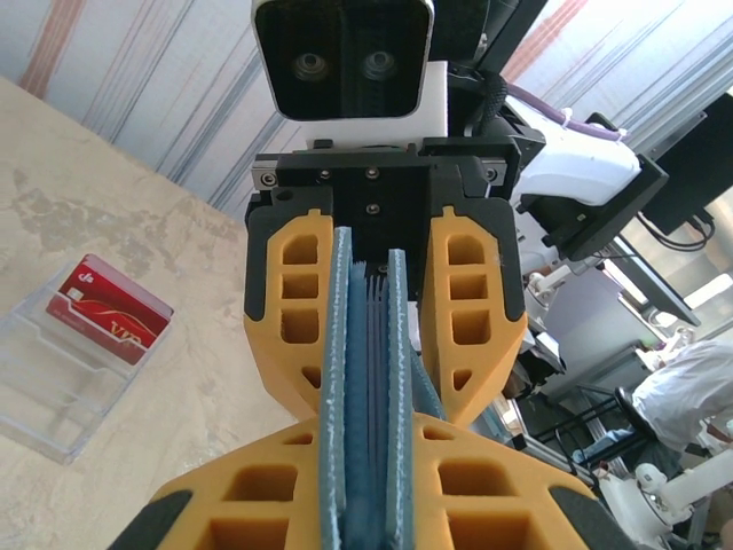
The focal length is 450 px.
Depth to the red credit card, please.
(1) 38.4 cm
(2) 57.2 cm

1

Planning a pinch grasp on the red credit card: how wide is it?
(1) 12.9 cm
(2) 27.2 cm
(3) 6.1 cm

3

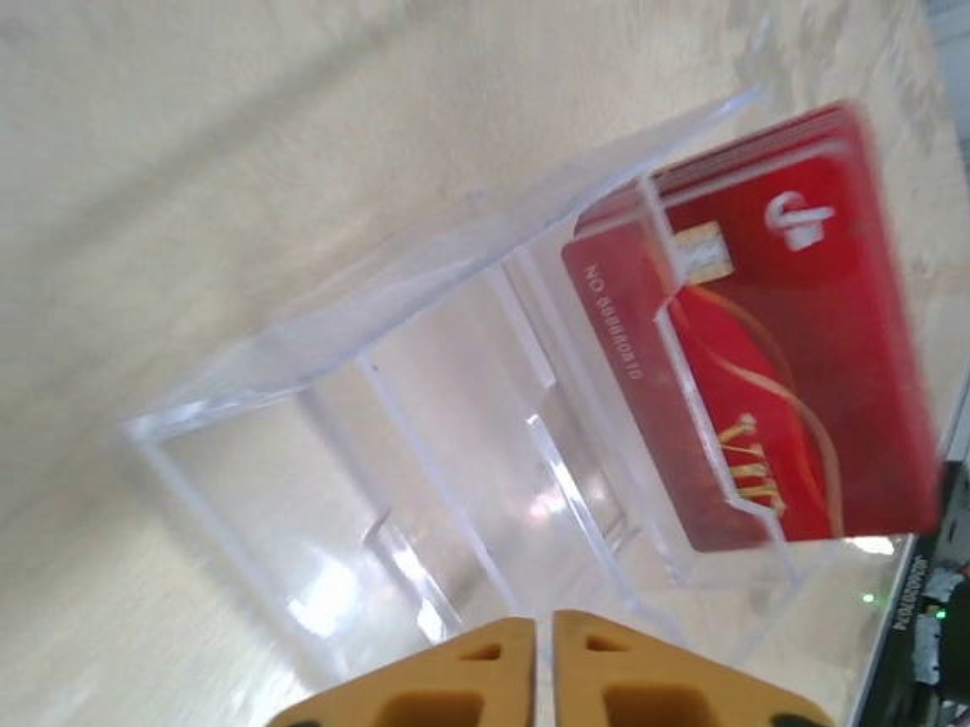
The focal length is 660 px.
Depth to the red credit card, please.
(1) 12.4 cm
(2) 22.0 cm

1

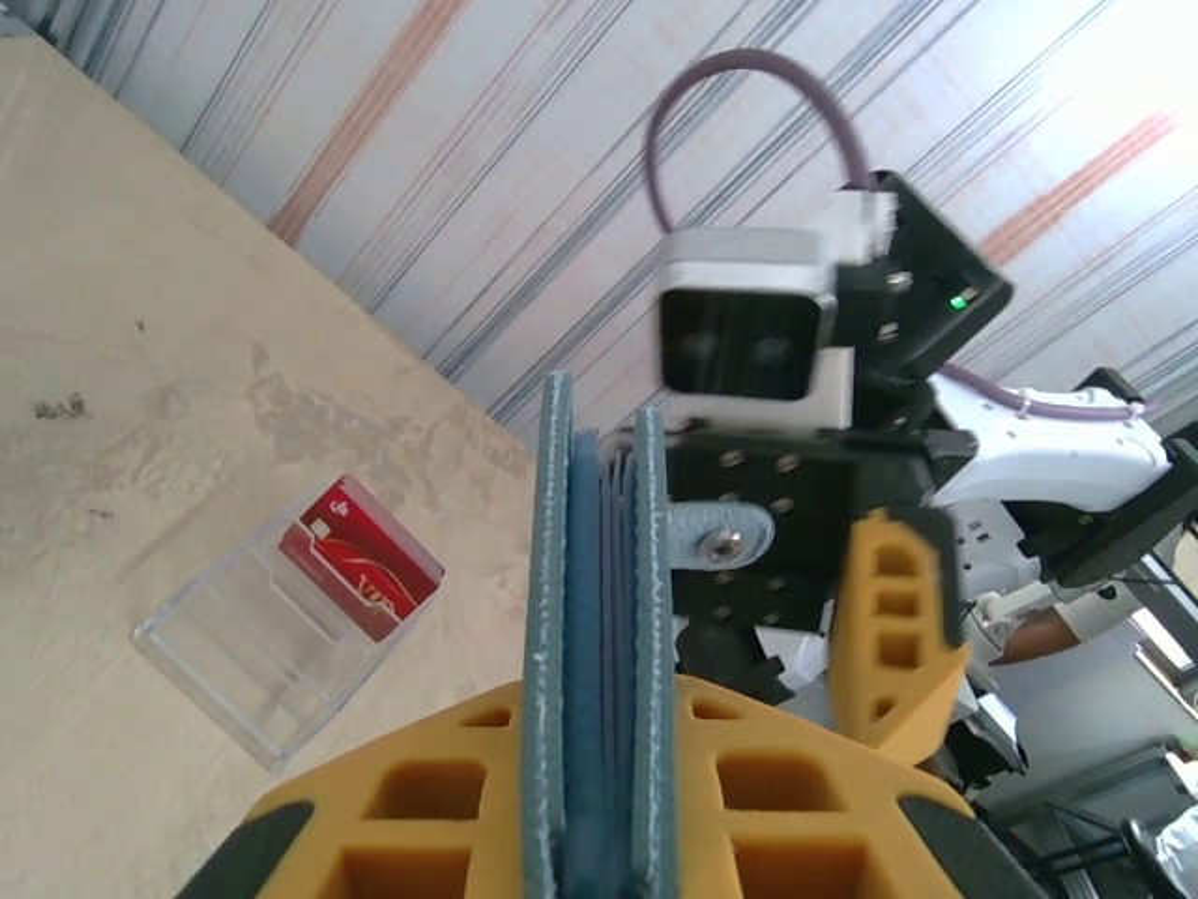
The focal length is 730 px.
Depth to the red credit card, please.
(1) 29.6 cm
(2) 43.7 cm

2

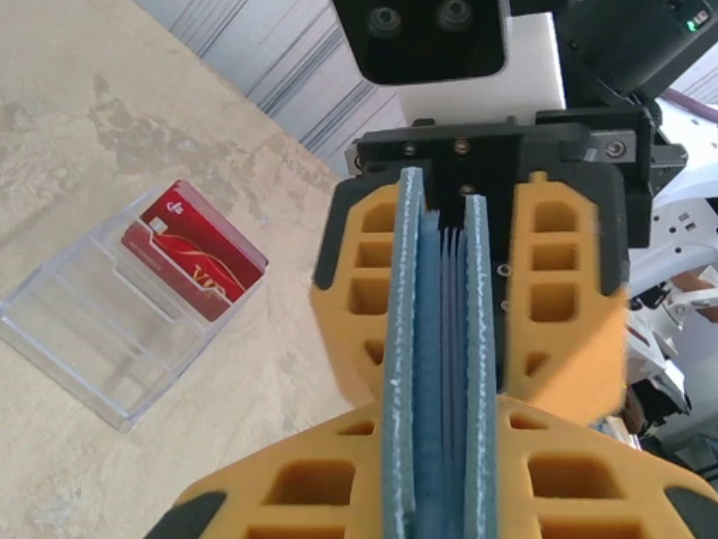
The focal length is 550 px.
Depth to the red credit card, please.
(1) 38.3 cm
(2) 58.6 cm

1

